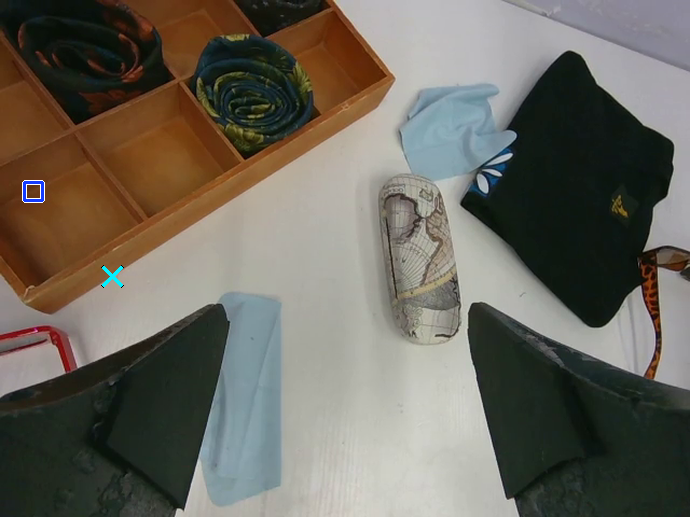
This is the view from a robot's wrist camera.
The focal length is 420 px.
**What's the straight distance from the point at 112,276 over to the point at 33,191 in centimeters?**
8.6

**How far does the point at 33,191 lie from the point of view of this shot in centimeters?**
31.2

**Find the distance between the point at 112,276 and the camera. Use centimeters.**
31.7

